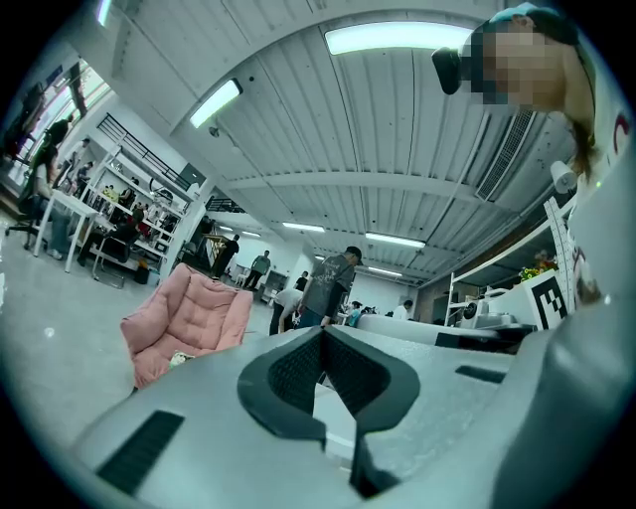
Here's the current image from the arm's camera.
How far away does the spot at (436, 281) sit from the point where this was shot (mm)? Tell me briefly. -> From the viewpoint of this photo, the spot at (436, 281) is 4009 mm away.
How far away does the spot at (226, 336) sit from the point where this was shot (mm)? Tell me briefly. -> From the viewpoint of this photo, the spot at (226, 336) is 755 mm away.
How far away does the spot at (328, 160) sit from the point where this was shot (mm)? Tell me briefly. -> From the viewpoint of this photo, the spot at (328, 160) is 2072 mm away.
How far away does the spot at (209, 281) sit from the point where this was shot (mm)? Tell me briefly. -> From the viewpoint of this photo, the spot at (209, 281) is 976 mm away.
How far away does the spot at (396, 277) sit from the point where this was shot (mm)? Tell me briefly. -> From the viewpoint of this photo, the spot at (396, 277) is 4728 mm away.
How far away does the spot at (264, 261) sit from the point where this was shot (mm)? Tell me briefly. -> From the viewpoint of this photo, the spot at (264, 261) is 4834 mm away.
